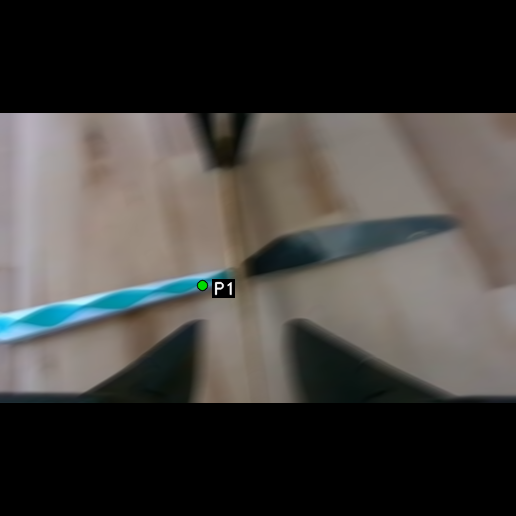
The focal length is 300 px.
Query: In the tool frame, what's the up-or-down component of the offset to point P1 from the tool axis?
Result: 7 mm up
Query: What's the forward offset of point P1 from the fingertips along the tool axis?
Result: about 35 mm
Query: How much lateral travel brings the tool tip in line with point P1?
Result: 19 mm to the left
